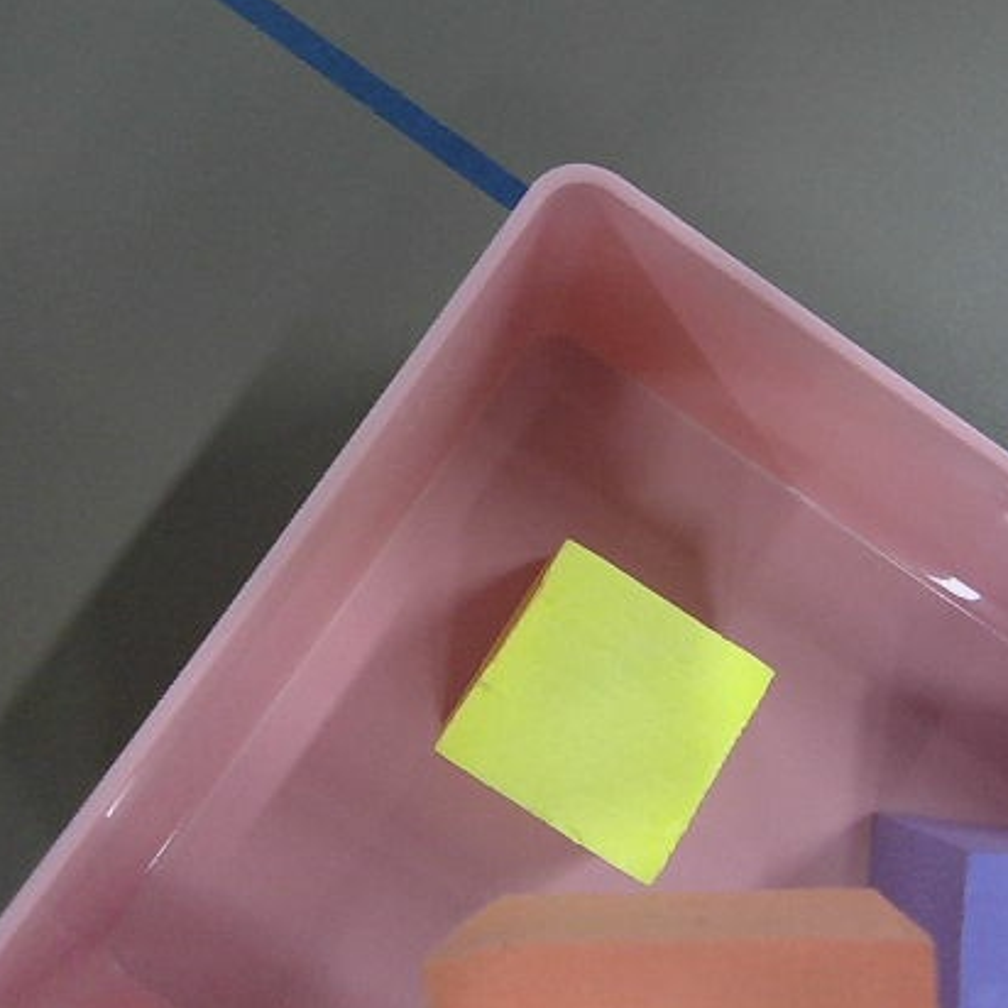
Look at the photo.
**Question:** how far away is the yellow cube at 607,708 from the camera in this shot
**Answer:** 27.6 centimetres

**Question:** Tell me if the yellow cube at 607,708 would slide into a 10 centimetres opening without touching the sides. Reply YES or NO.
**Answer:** YES

